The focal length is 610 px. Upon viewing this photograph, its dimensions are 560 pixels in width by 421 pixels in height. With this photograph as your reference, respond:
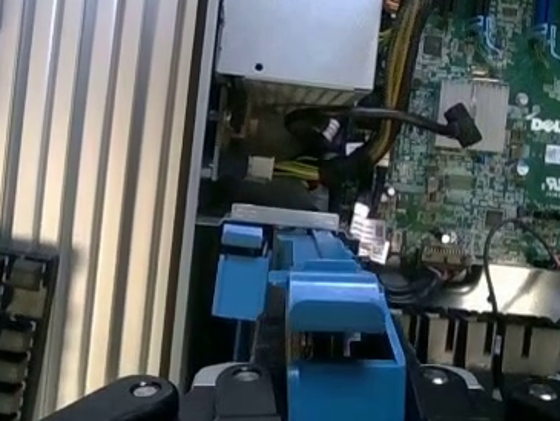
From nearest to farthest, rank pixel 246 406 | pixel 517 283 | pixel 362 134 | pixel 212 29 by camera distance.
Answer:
1. pixel 246 406
2. pixel 212 29
3. pixel 362 134
4. pixel 517 283

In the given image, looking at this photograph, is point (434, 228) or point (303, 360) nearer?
point (303, 360)

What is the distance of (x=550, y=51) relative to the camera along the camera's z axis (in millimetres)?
385

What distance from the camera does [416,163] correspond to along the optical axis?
1.278 ft

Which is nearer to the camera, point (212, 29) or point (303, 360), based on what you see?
point (303, 360)

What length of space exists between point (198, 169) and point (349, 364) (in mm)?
137

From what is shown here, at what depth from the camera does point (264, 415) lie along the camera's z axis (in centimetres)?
9.6

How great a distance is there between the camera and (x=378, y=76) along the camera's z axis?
354 mm

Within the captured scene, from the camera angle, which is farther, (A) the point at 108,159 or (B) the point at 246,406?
(A) the point at 108,159

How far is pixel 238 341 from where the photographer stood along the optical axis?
28.2cm

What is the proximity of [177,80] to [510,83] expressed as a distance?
21.9 cm

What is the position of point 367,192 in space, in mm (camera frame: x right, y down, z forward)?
(49, -10, 338)

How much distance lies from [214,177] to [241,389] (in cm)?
16.1

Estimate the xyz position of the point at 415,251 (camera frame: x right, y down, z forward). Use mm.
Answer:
(87, 26, 394)

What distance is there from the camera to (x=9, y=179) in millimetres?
405

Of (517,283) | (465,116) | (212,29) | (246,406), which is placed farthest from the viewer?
(517,283)

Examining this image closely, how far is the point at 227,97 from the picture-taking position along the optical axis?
264 millimetres

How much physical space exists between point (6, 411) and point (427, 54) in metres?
0.346

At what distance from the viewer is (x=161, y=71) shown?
40.0cm

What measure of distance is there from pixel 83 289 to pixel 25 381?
0.218 feet

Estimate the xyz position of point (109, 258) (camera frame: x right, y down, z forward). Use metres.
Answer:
(-0.115, 0.032, 0.411)

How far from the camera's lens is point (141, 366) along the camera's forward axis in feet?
1.368

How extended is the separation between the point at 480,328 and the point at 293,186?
0.406ft
